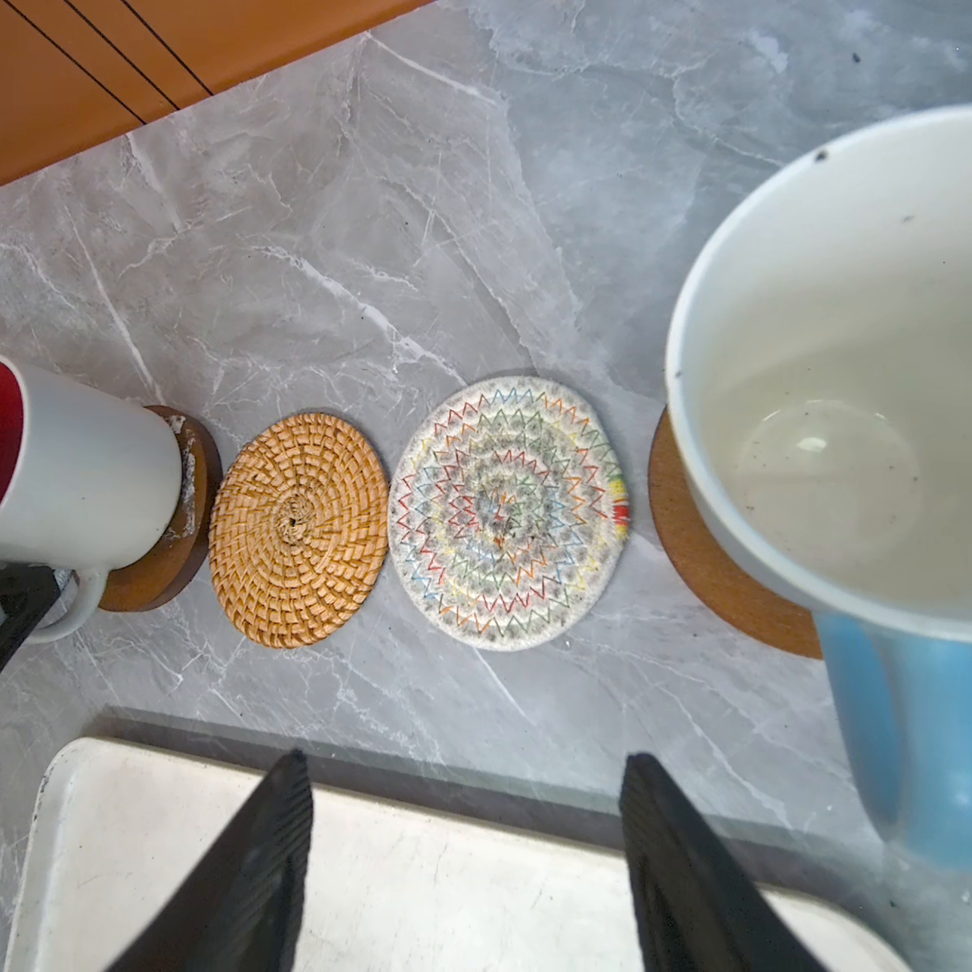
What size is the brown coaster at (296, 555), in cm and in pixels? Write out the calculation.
Real span ≈ 10.6 cm
Opposite edges: (298, 415), (298, 645)
Apparent span = 645 - 415 = 230 px
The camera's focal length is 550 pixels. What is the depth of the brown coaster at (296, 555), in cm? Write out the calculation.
Distance = focal length · real span / apparent span = 550 · 10.6 / 230 = 25.3 cm
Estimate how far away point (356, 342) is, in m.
0.283
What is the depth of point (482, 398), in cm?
24.0
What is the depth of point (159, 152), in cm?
38.8
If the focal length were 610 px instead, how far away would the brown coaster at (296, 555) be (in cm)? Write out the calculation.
Distance = focal length · real span / apparent span = 610 · 10.6 / 230 = 28.1 cm
